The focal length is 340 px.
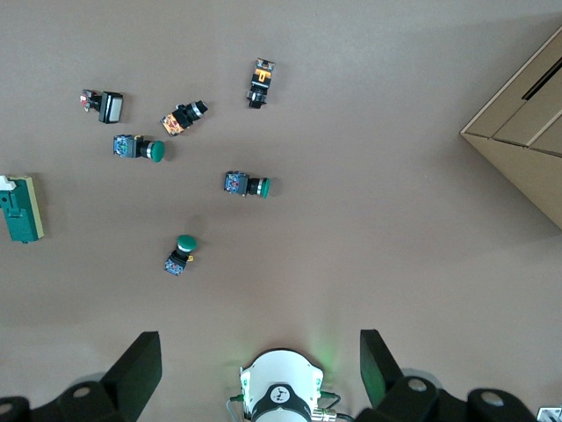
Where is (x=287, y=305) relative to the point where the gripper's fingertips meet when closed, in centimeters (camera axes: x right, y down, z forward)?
(2.0, 13.8, 56.0)

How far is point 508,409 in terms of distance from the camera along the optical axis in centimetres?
9.1

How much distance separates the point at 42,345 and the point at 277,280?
0.563 m

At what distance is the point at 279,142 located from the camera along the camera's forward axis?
1.983 ft

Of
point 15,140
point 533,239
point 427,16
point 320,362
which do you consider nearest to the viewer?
point 427,16

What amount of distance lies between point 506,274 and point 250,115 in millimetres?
605

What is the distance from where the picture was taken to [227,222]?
25.91 inches

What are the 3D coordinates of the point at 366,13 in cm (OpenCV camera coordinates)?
(13.2, -31.5, 53.4)

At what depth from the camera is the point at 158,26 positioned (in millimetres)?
541

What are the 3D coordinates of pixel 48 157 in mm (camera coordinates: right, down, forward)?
(-428, -100, 614)

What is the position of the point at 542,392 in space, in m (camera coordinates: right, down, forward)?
(0.618, 0.429, 0.805)

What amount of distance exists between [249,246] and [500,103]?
50.3cm

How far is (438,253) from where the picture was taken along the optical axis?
2.230ft

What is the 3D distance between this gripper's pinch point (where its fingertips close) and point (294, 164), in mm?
479

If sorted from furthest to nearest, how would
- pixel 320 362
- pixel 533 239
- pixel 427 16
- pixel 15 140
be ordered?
pixel 320 362
pixel 533 239
pixel 15 140
pixel 427 16

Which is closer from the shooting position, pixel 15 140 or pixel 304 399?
pixel 15 140

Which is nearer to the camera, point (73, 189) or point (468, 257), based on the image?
point (73, 189)

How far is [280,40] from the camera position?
54.8 cm

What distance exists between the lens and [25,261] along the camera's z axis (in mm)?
689

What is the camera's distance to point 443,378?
0.791 m

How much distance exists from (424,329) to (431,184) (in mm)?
331

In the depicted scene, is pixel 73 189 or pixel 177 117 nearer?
pixel 177 117

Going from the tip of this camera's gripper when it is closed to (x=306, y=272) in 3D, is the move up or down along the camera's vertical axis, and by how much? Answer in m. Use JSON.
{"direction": "down", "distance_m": 0.062}

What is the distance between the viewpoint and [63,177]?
62.7 cm

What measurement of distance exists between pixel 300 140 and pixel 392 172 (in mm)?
179

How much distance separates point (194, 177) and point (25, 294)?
1.514ft

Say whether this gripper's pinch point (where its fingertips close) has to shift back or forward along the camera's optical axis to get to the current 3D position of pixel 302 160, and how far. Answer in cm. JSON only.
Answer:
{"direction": "forward", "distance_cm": 45.2}
